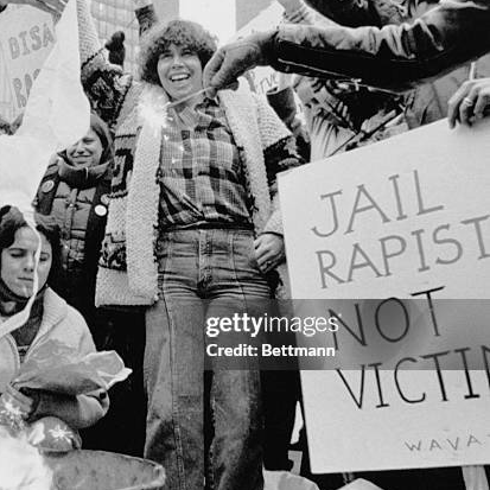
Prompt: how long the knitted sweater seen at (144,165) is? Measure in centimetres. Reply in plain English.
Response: The true length of the knitted sweater seen at (144,165), not its pixel size, is 88.9 cm.

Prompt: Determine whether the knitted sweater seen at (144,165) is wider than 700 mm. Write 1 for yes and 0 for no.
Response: 0

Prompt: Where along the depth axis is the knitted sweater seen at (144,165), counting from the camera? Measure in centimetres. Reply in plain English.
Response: In this image, the depth of the knitted sweater seen at (144,165) is roughly 363.4 cm.

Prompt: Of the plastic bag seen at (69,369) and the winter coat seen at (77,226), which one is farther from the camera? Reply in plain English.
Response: Of the winter coat seen at (77,226) and the plastic bag seen at (69,369), the one sitting further away is the winter coat.

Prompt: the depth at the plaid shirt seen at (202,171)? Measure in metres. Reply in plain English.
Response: From the lens, the plaid shirt seen at (202,171) is about 3.615 m away.

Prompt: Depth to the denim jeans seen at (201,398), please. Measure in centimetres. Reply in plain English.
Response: The camera is separated from the denim jeans seen at (201,398) by 345.1 cm.

